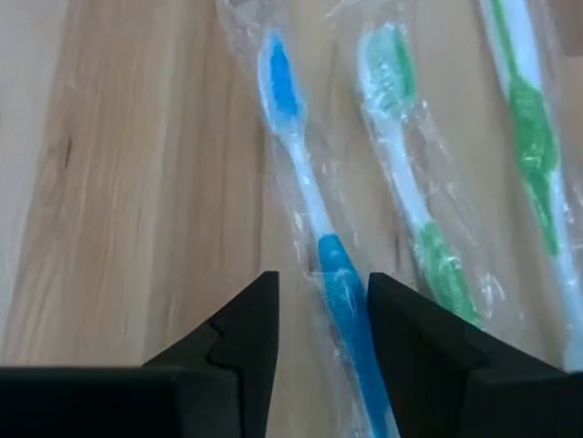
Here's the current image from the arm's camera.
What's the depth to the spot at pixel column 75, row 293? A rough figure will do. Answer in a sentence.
It's about 12 centimeters away.
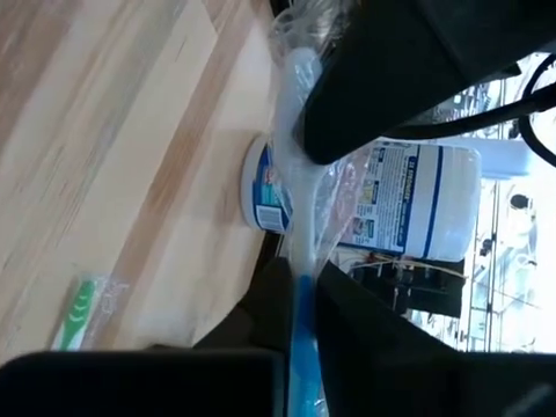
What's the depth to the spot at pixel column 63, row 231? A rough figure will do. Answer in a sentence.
It's about 19 centimeters away.
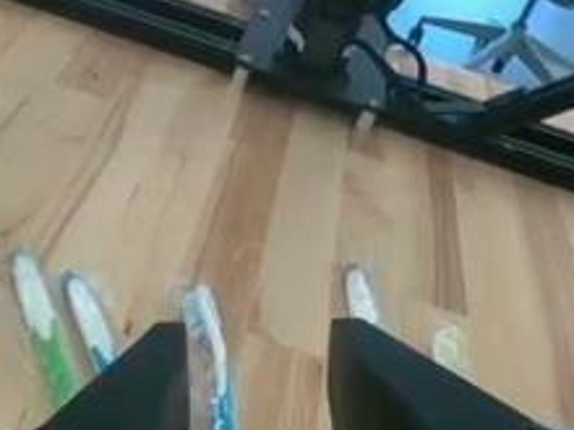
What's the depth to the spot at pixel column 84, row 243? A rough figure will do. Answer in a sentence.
It's about 47 centimeters away.
